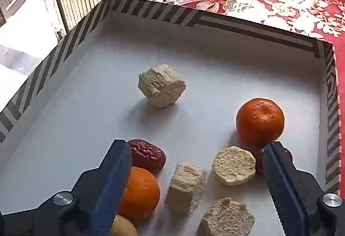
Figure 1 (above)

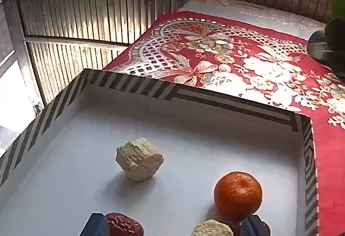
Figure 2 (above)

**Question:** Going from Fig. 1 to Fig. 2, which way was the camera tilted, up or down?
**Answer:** Up.

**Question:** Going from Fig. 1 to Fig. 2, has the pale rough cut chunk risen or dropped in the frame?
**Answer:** Dropped.

